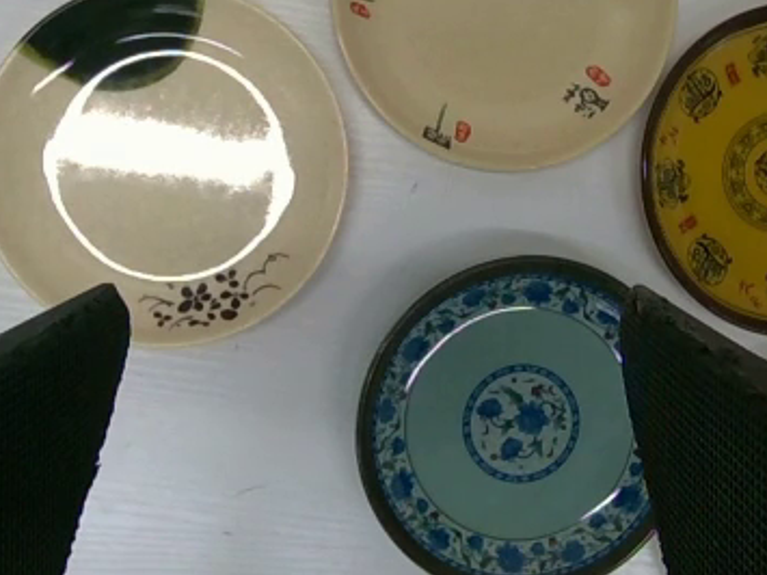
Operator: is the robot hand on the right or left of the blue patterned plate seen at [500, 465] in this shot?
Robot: left
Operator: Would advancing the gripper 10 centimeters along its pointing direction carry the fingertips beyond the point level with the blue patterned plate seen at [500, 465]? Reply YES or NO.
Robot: YES
